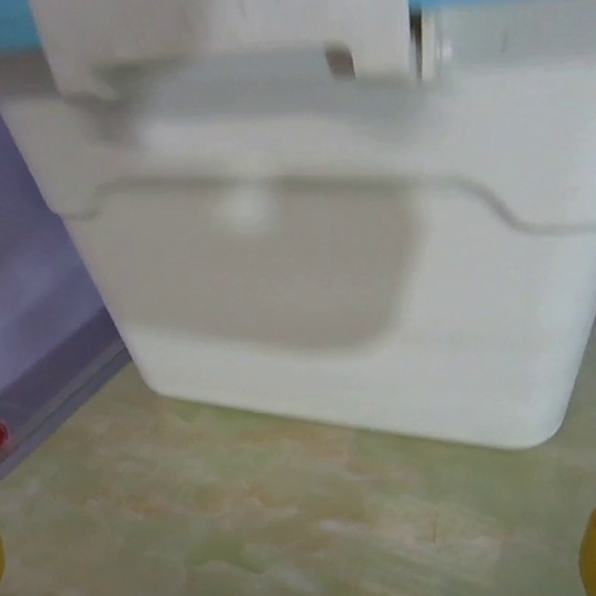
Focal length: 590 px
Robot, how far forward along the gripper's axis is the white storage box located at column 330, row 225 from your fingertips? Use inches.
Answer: 4.0
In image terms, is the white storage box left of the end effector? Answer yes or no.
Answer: no
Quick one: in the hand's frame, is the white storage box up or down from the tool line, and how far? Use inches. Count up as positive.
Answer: +0.4
